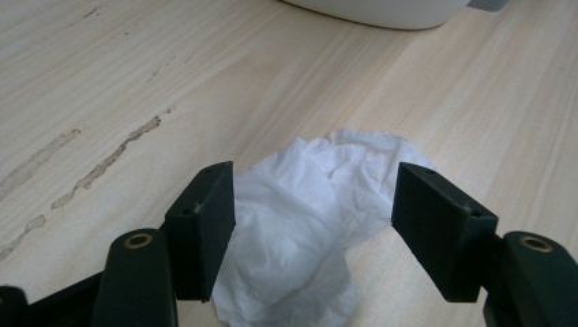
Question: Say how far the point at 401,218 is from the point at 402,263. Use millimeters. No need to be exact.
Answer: Roughly 53 mm.

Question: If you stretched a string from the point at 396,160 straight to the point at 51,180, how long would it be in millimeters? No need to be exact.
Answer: 157 mm

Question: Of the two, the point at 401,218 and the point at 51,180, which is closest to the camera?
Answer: It's the point at 401,218.

